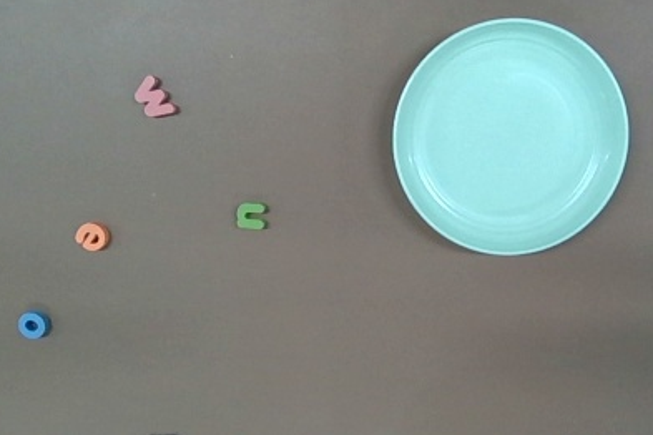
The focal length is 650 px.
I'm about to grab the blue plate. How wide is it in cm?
19.5
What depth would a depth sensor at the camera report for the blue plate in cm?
55.4
